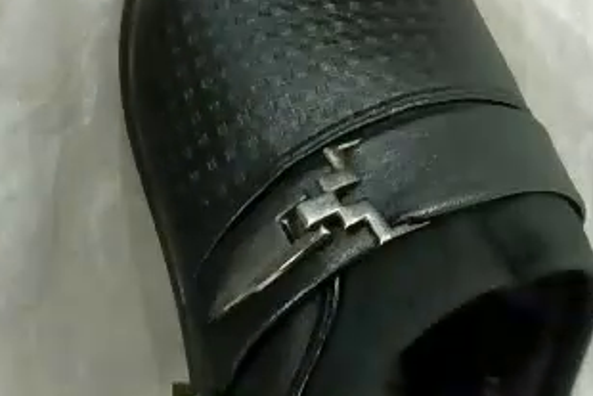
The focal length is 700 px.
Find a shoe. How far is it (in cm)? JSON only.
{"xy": [368, 209], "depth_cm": 10.6}
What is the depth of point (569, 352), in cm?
12.3
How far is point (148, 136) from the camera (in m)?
0.140
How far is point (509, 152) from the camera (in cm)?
11.2
